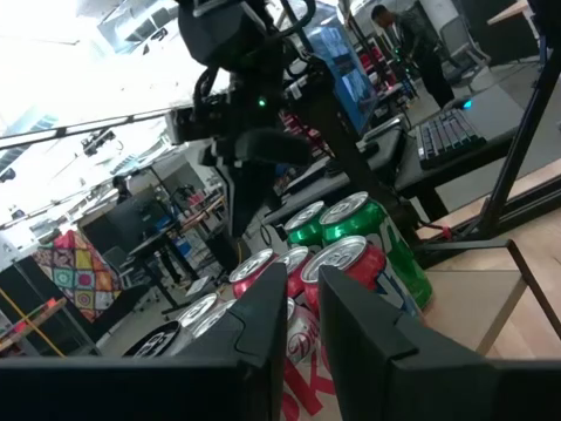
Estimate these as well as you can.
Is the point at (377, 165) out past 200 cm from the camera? No
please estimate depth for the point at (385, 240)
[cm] 34.4 cm
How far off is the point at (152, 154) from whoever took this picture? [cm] 471.9 cm
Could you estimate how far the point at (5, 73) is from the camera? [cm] 333.5 cm
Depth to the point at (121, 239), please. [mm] 4365 mm
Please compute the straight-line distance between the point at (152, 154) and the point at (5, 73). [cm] 173.2 cm
